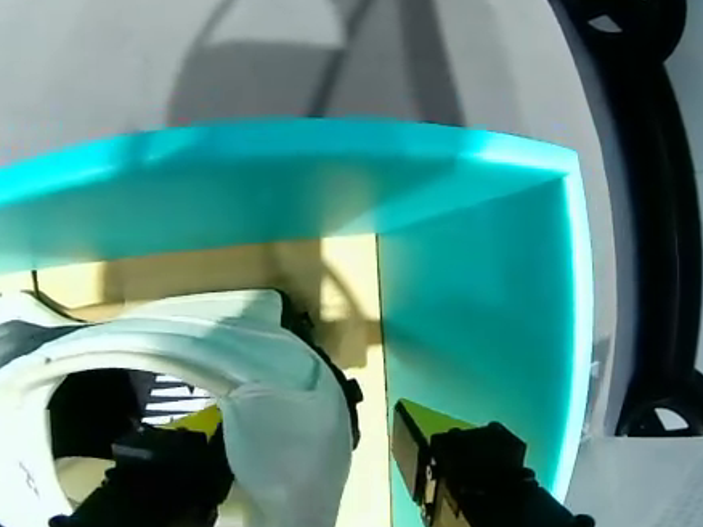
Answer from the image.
Prompt: Hey, which is nearer the camera, point (191, 89) or the shoe @ (272, 457)? Answer in JSON.
Response: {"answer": "shoe @ (272, 457)"}

Prompt: Which one is closer up, point (560, 306) or point (602, 204)? Answer in JSON.
Response: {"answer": "point (560, 306)"}

Prompt: what depth is point (101, 63) at
(in millimeters) Answer in JSON.
Response: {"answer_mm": 151}

Prompt: Estimate how far point (546, 320) lies from the shoe @ (272, 457) in the physical scene. (in millimeters) Answer in JSON.
Response: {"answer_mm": 75}

Prompt: Which of point (546, 320) and point (177, 116) is at the greater distance from the camera? Answer in JSON.
Response: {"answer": "point (177, 116)"}

